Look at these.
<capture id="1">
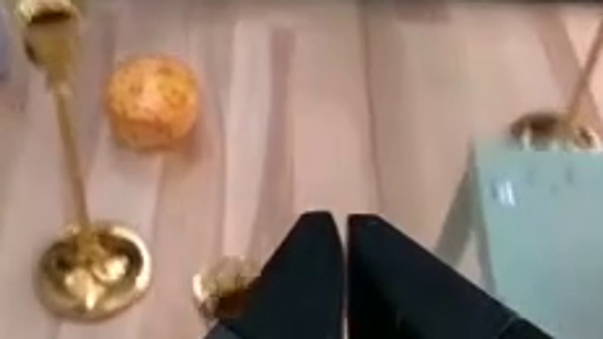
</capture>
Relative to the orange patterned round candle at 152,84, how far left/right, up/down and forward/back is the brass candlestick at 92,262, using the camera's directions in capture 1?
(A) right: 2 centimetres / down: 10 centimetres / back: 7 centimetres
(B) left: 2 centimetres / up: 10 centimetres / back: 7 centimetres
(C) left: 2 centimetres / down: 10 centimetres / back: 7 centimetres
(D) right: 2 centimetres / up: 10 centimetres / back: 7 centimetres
C
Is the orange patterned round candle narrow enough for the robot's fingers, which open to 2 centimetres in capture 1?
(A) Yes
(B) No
B
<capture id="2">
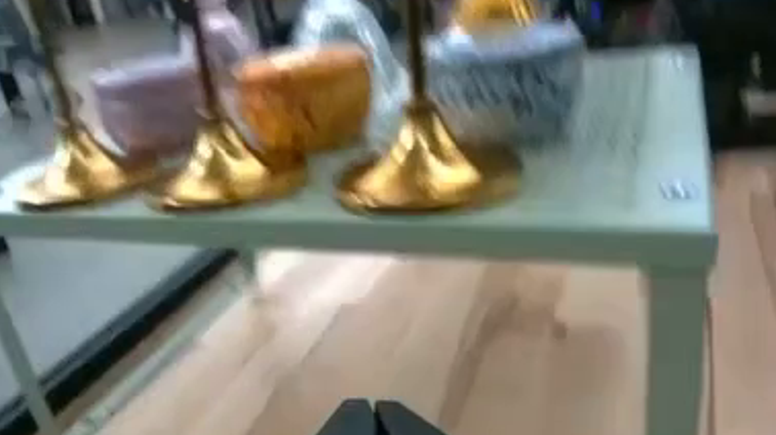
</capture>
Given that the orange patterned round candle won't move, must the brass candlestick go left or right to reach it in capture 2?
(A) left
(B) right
A
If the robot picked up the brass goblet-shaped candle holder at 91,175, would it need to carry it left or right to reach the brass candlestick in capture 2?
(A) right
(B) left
A
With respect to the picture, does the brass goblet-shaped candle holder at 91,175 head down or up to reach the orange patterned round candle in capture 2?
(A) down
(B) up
B
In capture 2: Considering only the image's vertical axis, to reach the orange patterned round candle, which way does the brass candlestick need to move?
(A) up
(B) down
A
